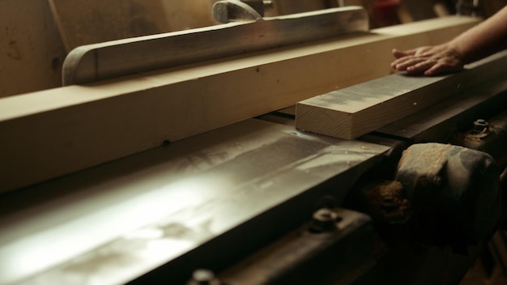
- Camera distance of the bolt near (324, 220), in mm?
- Approx. 998 mm.
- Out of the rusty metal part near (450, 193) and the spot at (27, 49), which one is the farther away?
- The spot at (27, 49).
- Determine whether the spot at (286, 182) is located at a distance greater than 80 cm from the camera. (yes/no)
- Yes.
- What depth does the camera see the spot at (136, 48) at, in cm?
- Approx. 126.1 cm.
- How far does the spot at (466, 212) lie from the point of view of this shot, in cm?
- Approx. 112.1 cm.
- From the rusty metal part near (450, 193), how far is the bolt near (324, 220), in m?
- Approx. 0.226 m.
